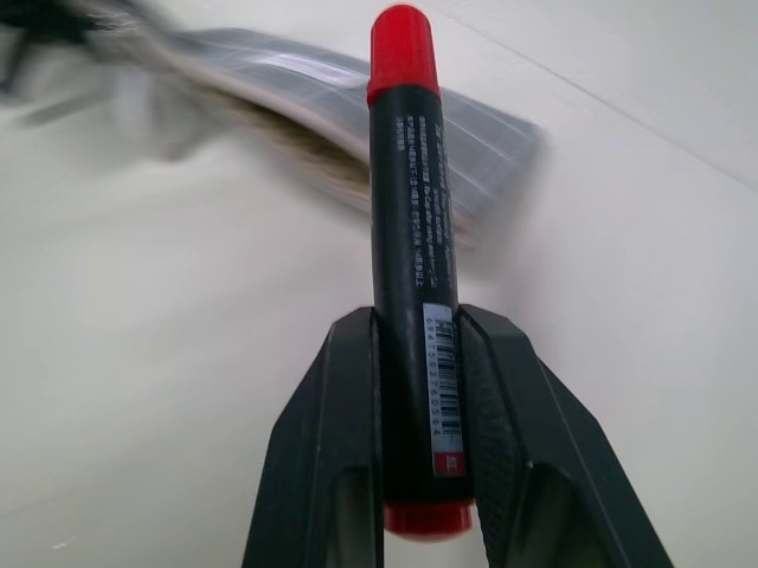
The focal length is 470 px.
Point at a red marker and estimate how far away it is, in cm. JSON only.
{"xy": [428, 482], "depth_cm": 7.4}
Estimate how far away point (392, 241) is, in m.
0.09
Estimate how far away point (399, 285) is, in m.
0.09
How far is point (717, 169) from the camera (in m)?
0.26
